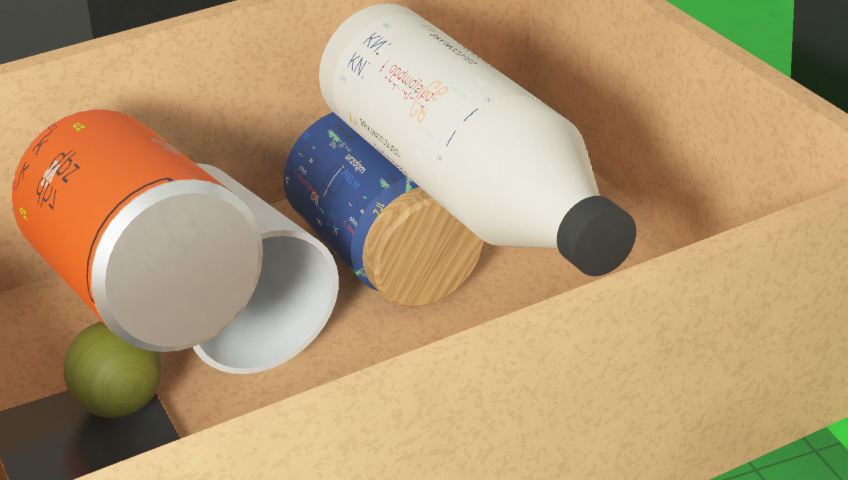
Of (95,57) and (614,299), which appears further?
(95,57)

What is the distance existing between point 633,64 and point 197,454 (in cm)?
37.4

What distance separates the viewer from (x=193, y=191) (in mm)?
653

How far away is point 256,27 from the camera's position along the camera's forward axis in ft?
2.70

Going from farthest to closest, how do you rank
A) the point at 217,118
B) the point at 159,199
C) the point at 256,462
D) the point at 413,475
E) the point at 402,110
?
the point at 217,118, the point at 402,110, the point at 159,199, the point at 413,475, the point at 256,462

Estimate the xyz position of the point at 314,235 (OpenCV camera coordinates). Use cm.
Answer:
(-5.7, -0.2, 85.6)

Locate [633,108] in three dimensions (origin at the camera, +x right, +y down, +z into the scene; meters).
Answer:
(0.107, -0.067, 0.844)

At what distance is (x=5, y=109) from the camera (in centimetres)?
77.5

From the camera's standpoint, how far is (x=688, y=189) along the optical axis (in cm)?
82.3

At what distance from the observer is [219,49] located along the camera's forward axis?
81.9cm

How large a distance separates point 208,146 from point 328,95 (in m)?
0.09

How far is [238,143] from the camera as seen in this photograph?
0.85 m

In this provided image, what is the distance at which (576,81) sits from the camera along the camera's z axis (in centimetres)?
88.6

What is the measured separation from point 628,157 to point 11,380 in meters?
0.33

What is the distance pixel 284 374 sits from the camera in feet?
2.50

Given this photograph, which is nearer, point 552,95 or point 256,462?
point 256,462

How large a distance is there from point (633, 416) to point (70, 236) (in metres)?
0.24
